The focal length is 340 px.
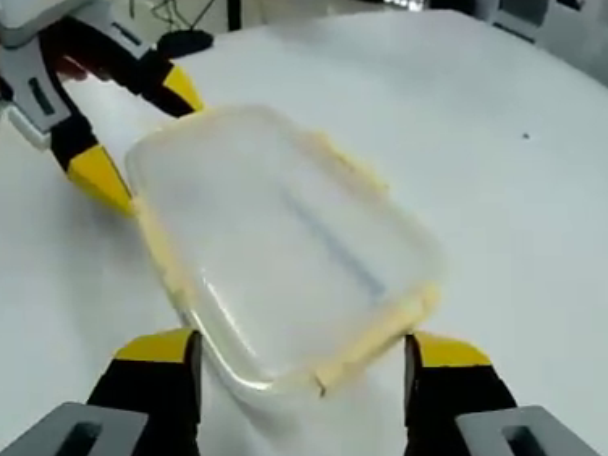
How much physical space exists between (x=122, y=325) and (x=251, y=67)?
37.2 cm

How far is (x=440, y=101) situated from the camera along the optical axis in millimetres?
383

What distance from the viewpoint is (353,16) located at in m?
0.643

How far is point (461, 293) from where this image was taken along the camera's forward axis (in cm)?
20.8

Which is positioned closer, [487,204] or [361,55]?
[487,204]

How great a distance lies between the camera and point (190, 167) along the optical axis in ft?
0.655

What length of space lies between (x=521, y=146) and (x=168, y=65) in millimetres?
367

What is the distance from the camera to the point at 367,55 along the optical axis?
473mm

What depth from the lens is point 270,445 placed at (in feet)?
0.482

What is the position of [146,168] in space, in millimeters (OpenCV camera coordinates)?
(-97, -35, 194)

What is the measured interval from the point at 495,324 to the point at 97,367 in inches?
9.60

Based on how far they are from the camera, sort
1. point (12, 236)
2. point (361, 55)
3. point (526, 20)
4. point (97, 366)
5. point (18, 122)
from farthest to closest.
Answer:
1. point (526, 20)
2. point (361, 55)
3. point (12, 236)
4. point (97, 366)
5. point (18, 122)

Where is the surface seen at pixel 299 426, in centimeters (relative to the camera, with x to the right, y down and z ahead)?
(-0.2, 10.2, 15.4)

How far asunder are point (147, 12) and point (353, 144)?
2.815 ft

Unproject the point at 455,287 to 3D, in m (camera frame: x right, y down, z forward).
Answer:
(0.100, 0.042, 0.211)

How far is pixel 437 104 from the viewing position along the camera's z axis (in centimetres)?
37.6

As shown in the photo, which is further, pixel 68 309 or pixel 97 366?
pixel 68 309

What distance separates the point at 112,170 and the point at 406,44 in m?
0.557

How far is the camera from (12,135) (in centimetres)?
31.6

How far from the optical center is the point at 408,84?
40.9 cm

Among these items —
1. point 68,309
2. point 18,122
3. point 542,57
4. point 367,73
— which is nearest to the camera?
point 18,122

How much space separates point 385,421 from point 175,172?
0.609 feet

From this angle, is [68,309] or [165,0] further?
[165,0]
